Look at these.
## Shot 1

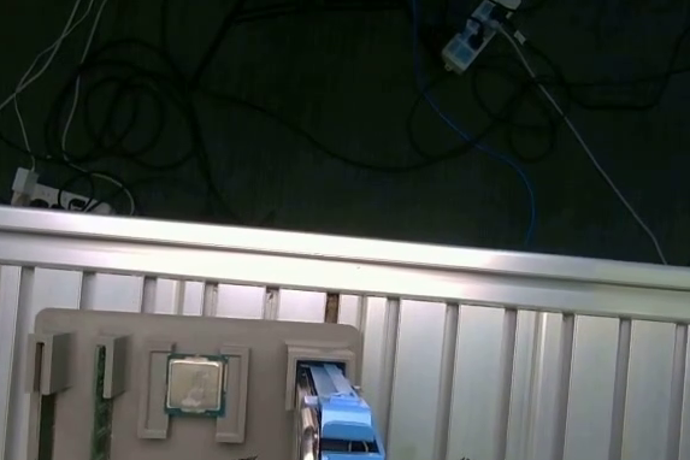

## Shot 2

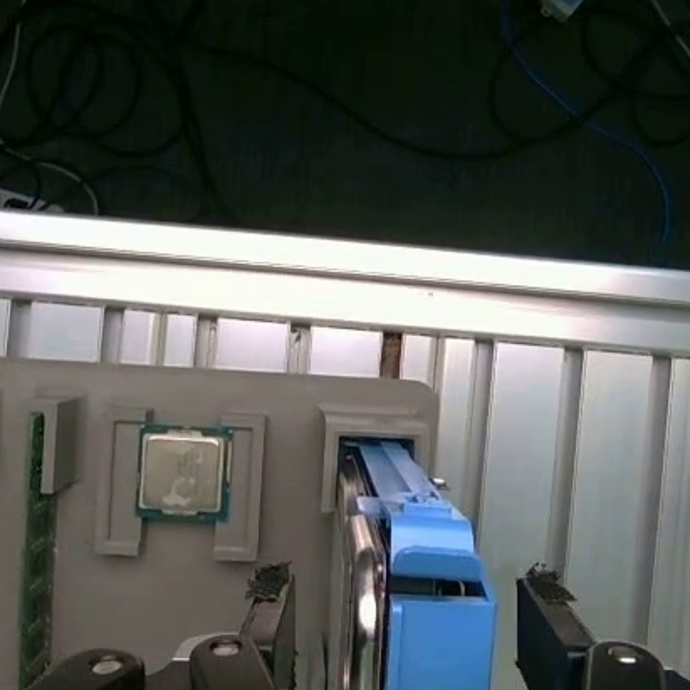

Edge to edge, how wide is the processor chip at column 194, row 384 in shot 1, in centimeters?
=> 3.6
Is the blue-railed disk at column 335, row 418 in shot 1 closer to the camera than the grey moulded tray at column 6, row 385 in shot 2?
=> yes
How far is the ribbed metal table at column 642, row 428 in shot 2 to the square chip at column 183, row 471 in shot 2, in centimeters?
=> 19.6
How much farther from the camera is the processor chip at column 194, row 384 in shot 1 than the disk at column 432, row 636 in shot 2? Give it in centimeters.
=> 16.2
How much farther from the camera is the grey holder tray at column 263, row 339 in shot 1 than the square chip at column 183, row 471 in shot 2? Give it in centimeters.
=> 4.1
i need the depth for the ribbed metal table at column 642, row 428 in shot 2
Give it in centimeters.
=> 28.9
